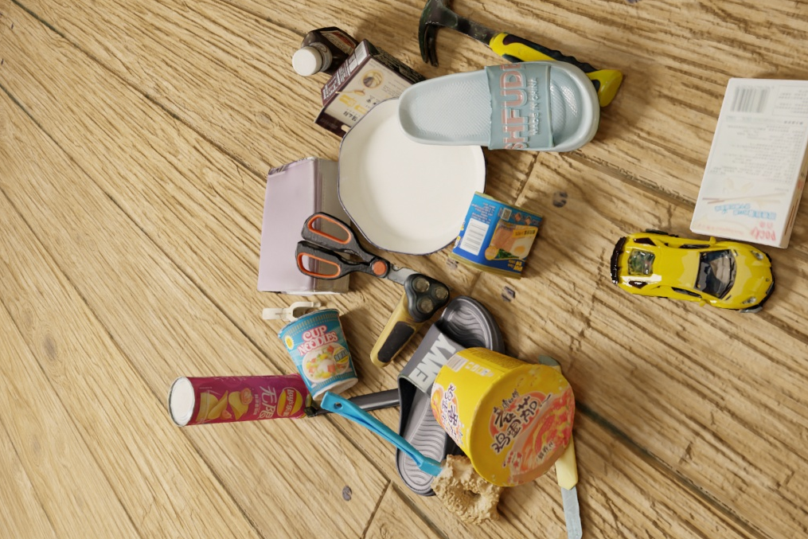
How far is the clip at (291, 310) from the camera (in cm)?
114.7
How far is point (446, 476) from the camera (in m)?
0.86
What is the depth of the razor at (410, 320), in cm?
96.5
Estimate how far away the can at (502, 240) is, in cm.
86.1
